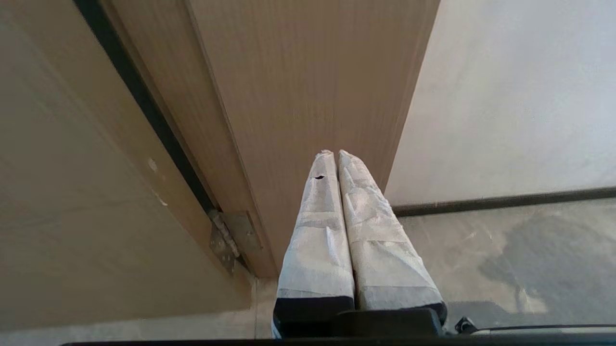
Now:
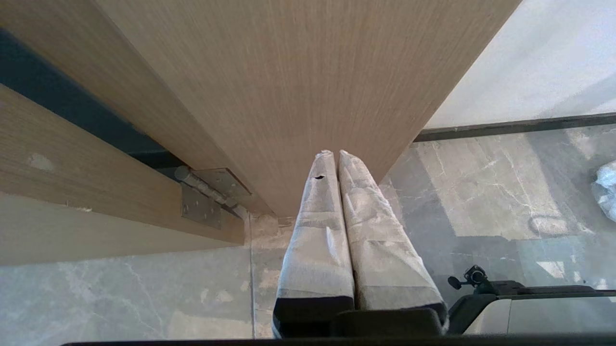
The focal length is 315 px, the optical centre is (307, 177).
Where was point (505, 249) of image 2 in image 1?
[497, 313]
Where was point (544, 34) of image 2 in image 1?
[478, 122]
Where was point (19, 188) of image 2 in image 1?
[142, 173]
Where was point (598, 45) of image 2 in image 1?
[521, 132]
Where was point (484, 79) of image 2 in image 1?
[446, 158]
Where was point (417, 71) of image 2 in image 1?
[372, 118]
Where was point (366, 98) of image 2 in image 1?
[346, 138]
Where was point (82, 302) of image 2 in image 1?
out of view
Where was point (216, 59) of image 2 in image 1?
[261, 107]
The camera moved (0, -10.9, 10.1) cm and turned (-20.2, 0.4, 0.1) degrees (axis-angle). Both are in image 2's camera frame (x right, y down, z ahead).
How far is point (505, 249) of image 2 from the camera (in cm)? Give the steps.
Match in image 1: (497, 313)
Lens distortion: small
Without the rotation = (497, 313) rotated by (20.2, -0.4, -0.1) degrees = (479, 194)
Disparity in y = 194 - 249 = -55 px
Pixels from centre = 194 - 177 = 17 px
Depth = (focal length * move down - pixels from centre * move ahead) / disparity = (315 * (-10.9) - 17 * 10.1) / (-55) = (-3433.5 - 171.7) / (-55) = -3605.2 / (-55) = 65.5 cm
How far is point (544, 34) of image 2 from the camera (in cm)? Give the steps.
Match in image 1: (478, 122)
Lens distortion: small
Without the rotation = (478, 122) rotated by (20.2, -0.4, -0.1) degrees = (498, -5)
Disparity in x = 498 - 544 = -46 px
Pixels from centre = 498 - 307 = 191 px
Depth = (focal length * move right - pixels from centre * move ahead) / disparity = (315 * 0 - 191 * 10.1) / (-46) = (0 - 1929.1) / (-46) = -1929.1 / (-46) = 41.9 cm
